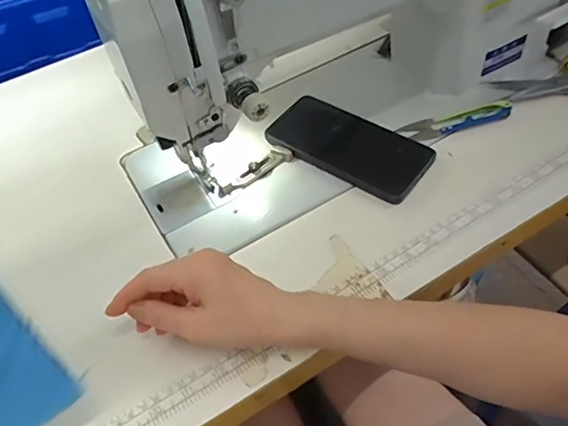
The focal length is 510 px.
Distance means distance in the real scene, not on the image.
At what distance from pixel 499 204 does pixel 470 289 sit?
172 mm

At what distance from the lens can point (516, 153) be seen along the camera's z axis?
1.696ft

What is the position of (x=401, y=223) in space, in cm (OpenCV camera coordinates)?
(11.0, 1.0, 47.9)

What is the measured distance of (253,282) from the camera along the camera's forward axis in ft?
1.255

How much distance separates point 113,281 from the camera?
0.534 m

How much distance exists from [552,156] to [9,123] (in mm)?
544

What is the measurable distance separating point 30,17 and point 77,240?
0.674m

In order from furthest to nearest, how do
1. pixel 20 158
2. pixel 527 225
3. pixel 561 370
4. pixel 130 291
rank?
pixel 20 158 → pixel 527 225 → pixel 130 291 → pixel 561 370

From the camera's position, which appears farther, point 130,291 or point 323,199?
point 323,199

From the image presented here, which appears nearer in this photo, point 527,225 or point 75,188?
point 527,225

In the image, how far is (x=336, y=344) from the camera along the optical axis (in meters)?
0.359

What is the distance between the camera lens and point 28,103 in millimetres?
533

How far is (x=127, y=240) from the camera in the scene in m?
0.534

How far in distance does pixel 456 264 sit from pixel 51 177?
16.00 inches

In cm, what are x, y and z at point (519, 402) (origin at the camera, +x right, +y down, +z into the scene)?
(16.0, 12.9, 34.9)

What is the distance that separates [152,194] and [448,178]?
0.967 feet

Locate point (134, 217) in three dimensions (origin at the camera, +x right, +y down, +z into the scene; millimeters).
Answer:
(-156, 5, 532)

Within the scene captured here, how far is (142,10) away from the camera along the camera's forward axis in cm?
33.0

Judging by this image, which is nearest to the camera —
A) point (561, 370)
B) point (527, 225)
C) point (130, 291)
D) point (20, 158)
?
point (561, 370)

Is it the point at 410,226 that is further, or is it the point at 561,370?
the point at 410,226

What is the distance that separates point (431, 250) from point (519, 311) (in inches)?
3.68

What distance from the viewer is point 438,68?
1.766ft

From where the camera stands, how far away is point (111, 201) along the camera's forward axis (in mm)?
533
